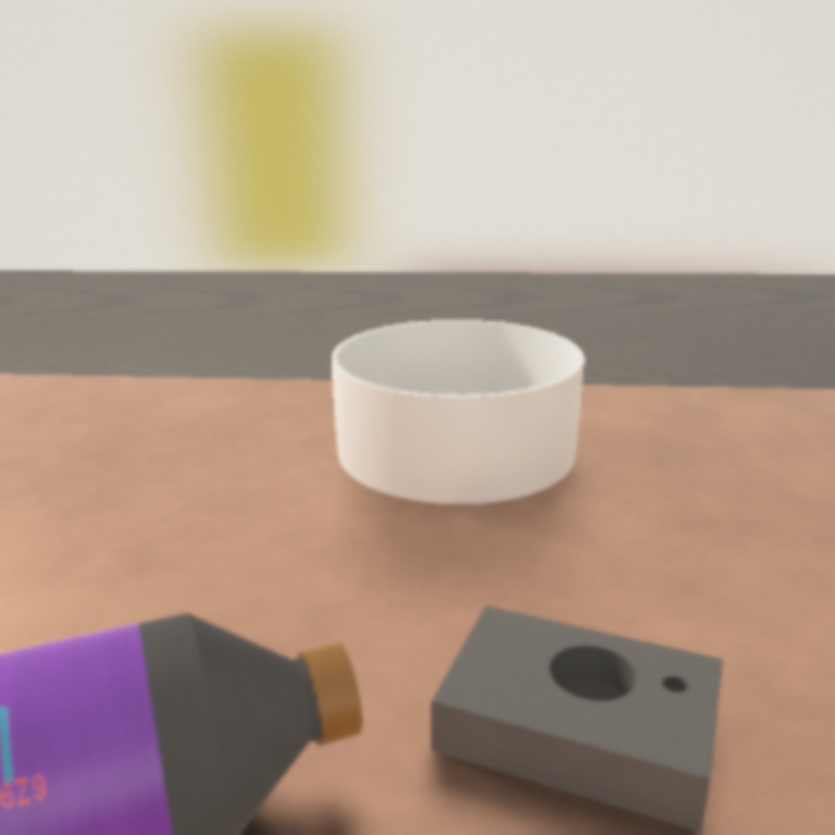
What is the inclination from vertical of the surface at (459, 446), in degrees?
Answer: 1
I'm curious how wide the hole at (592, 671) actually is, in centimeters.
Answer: 3.0
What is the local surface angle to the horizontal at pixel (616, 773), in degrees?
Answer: 90
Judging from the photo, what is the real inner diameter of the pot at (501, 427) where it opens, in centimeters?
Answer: 14.7
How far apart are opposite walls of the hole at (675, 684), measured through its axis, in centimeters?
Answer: 0.9
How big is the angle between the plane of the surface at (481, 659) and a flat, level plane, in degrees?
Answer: 0
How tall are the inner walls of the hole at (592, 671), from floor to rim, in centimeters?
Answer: 1.5
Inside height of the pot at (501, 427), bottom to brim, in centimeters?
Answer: 6.1
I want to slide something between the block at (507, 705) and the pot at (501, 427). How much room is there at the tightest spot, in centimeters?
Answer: 12.7
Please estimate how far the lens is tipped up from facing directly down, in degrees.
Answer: 68
